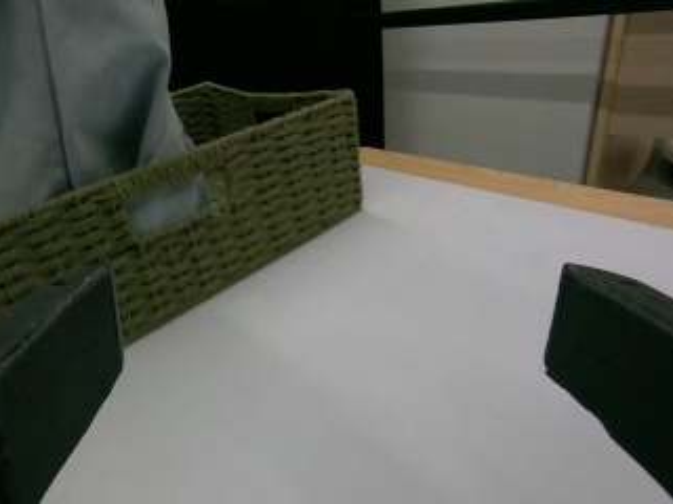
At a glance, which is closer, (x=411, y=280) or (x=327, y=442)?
(x=327, y=442)

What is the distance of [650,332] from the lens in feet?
0.256

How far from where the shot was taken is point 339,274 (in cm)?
37.7

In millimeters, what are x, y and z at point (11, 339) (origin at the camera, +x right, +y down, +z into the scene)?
(-46, 13, 61)

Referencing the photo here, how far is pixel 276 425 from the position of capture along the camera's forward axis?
25.2cm

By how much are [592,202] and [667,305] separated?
1.410 feet

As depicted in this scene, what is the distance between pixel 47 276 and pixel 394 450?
0.231 metres

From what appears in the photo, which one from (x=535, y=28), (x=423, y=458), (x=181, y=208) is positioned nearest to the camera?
(x=423, y=458)

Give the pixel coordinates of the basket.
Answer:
(162, 242)

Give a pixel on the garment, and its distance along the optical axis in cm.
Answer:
(47, 95), 28.3 cm

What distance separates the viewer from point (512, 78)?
1431 mm

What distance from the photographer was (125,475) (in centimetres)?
23.1

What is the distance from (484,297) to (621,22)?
1.221 m

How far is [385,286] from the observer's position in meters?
0.355

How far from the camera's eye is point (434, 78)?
1594mm

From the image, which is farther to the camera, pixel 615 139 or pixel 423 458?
pixel 615 139

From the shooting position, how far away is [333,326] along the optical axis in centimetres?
32.0

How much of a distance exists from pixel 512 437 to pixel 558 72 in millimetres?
1367

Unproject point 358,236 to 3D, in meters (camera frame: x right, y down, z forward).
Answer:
(0.019, -0.014, 0.426)
